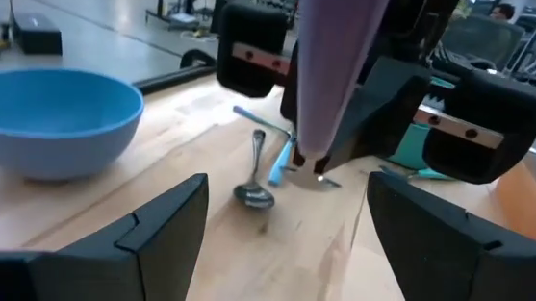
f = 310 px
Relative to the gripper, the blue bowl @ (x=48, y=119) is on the left.
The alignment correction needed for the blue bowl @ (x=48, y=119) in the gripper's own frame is 9.6 in to the left and 1.9 in down.
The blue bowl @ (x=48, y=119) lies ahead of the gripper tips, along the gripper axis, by 8.9 in.
